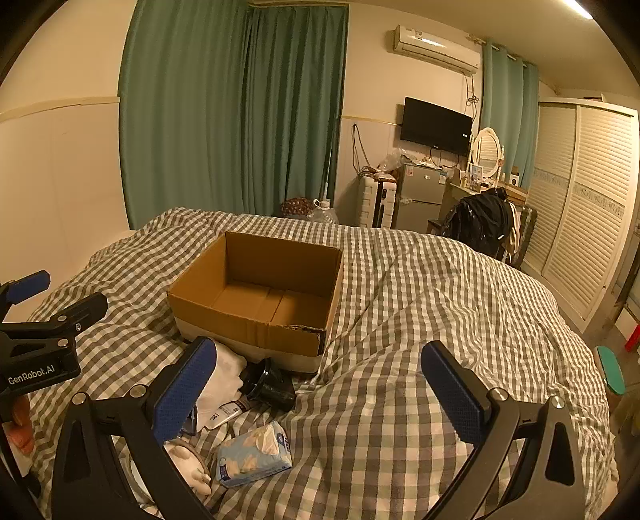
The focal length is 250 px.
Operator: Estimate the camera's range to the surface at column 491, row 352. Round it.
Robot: about 33 centimeters
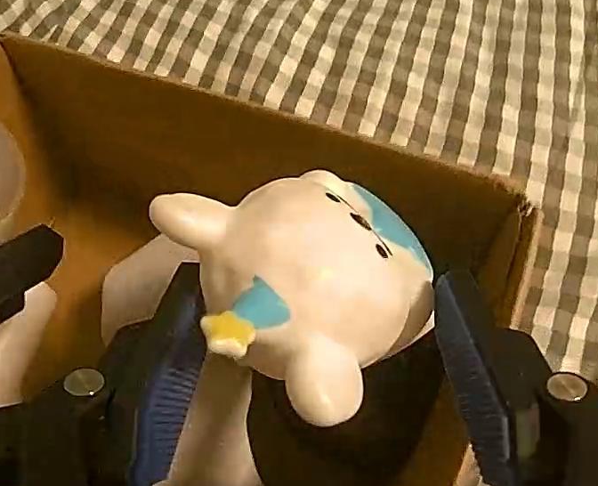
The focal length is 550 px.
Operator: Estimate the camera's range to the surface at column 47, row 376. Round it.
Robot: about 23 centimeters
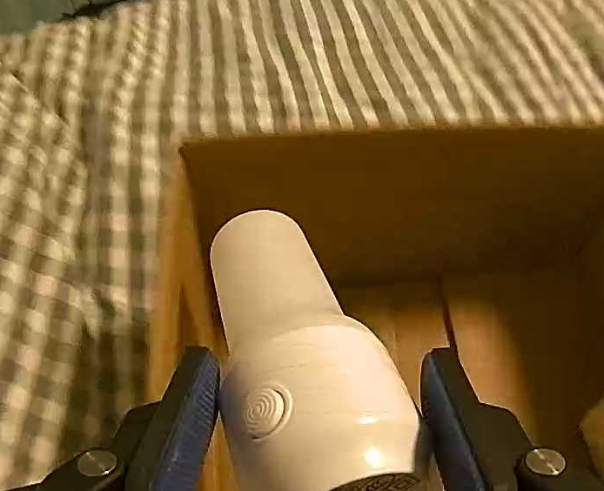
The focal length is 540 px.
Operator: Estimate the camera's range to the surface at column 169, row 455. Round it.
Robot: about 8 centimeters
